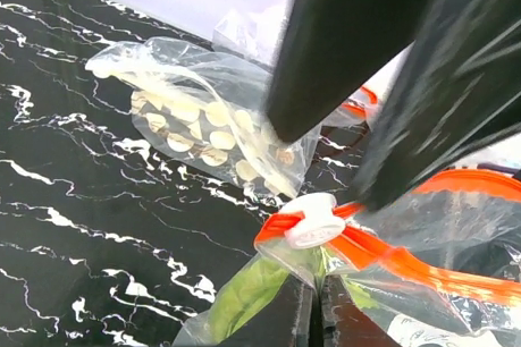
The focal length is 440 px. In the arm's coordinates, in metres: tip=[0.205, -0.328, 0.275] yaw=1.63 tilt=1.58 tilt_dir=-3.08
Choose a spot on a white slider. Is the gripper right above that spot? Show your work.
White slider: at (310, 225)
Where the gripper would land: (319, 282)
Gap right in the image ≈ -0.011 m
Gap up in the image ≈ -0.007 m (measured in the arm's xy plane; from this camera angle, the point appears above the landing spot)
Image right, in the arm's axes = (cos(yaw), sin(yaw)) = (cos(1.63), sin(1.63)) = (-0.059, 0.998)
Image up, in the arm's axes = (-sin(yaw), cos(yaw)) = (-0.998, -0.059)
Move = gap right × image right + gap up × image up = -0.011 × (-0.059, 0.998) + (-0.007) × (-0.998, -0.059) = (0.008, -0.011) m
New position = tip + move = (0.205, -0.328) + (0.008, -0.011) = (0.213, -0.339) m
Length of the move = √(0.008² + (-0.011)²) = 0.014 m
Lined up (within 0.02 m)? 0.014 < 0.02, so yes
